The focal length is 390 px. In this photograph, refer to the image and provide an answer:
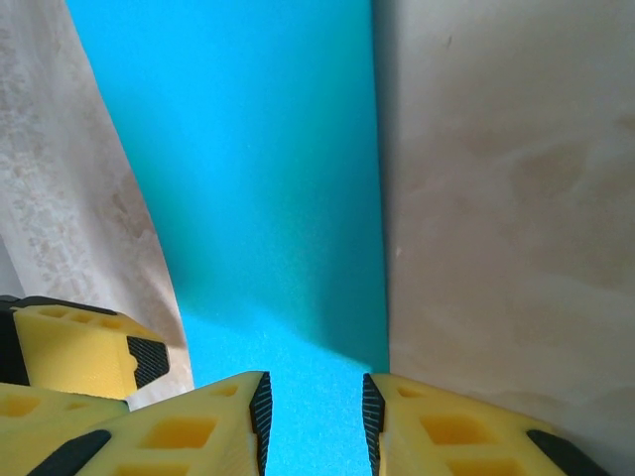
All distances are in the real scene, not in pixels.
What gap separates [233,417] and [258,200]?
0.170 ft

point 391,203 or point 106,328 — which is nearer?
point 391,203

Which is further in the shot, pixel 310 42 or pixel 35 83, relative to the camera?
pixel 35 83

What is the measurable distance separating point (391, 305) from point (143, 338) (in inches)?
4.85

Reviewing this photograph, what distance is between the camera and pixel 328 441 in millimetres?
114

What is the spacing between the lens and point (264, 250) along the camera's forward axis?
0.346 ft

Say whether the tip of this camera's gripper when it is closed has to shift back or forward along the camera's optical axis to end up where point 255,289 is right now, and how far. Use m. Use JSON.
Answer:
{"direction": "forward", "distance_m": 0.022}

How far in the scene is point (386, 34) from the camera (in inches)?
2.48

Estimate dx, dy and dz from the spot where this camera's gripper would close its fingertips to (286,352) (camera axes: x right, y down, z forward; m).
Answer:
(-0.010, -0.003, 0.020)

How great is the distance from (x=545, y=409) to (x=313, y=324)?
0.177 ft

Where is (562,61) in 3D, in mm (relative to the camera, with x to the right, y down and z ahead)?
(31, -23, 49)

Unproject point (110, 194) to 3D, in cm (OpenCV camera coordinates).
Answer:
(-9.5, -2.2, 17.7)

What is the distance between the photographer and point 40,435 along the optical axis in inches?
3.84

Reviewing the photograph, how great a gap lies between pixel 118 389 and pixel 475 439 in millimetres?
150

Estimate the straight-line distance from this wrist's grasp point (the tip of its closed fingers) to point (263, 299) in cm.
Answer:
3.2

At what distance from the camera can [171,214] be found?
138mm

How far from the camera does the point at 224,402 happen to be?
0.073m

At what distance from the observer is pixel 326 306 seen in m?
0.095

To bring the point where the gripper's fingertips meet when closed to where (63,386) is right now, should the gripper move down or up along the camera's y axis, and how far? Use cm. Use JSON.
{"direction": "down", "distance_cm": 2.5}

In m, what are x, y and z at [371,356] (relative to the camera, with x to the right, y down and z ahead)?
(0.012, 0.026, 0.089)

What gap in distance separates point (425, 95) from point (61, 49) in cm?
17.2

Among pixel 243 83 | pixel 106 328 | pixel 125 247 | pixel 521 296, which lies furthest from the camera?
pixel 125 247

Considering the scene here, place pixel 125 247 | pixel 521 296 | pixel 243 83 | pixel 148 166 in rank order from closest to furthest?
pixel 521 296, pixel 243 83, pixel 148 166, pixel 125 247

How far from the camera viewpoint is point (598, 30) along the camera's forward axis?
4.5 cm

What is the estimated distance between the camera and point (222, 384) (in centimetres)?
8.2

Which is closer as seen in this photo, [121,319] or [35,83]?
[121,319]

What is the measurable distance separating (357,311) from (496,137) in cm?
4.7
